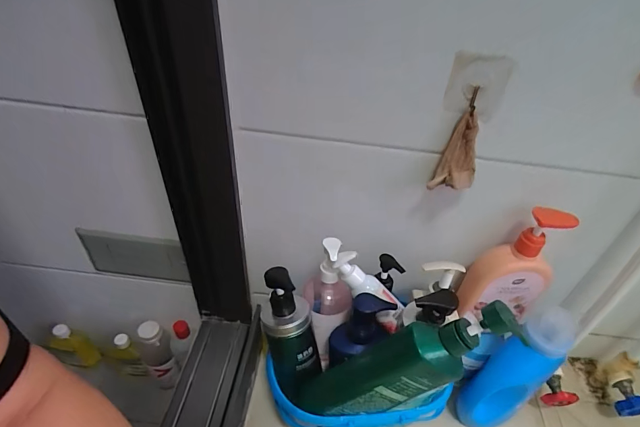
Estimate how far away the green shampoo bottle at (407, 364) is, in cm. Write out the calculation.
Edges: (315, 414), (508, 307)
Actual size ≈ 25.2 cm
Size in pixels = sqrt((508 - 315)^2 + (414 - 307)^2) = 221 px
Focal length ≈ 380 px
Distance from the camera = focal length * actual size / size in pixels = 380 * 25.2 / 221 = 43.3 cm
